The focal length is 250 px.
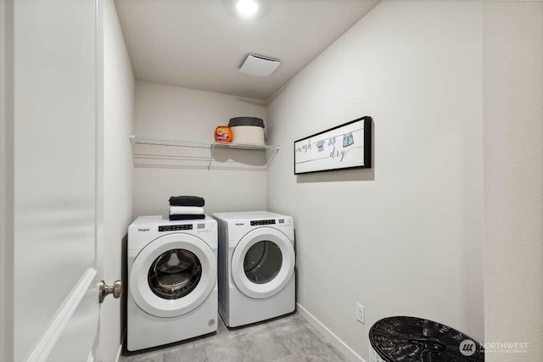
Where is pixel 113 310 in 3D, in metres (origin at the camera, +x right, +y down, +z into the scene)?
(-0.98, 0.80, 1.54)

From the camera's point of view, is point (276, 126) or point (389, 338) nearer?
point (389, 338)

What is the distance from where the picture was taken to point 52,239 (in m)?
0.42

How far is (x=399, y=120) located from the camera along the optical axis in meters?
1.44

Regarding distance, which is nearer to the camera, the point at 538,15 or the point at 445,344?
the point at 538,15

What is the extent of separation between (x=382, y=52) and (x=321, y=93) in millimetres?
638

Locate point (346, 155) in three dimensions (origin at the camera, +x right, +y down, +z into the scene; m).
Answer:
(0.53, -0.18, 1.77)

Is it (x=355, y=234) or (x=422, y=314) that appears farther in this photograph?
(x=355, y=234)

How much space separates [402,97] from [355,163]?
485mm

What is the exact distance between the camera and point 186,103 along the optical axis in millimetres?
2848

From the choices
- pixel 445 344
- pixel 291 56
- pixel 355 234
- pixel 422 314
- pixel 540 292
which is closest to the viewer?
pixel 540 292

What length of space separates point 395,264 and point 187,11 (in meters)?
2.04

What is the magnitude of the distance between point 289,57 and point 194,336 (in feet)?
8.15

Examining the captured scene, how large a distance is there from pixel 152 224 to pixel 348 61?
6.29ft

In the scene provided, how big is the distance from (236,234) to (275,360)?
0.97 metres

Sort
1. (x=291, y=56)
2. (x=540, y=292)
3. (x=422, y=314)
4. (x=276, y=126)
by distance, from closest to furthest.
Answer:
1. (x=540, y=292)
2. (x=422, y=314)
3. (x=291, y=56)
4. (x=276, y=126)

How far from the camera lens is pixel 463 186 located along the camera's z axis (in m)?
1.13

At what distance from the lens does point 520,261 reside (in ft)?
1.62

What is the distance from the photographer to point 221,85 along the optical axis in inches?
109

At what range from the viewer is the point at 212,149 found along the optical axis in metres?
2.92

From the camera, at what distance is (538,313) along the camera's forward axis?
47 centimetres

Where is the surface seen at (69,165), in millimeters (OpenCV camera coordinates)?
(-407, -31, 502)

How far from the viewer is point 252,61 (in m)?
2.20
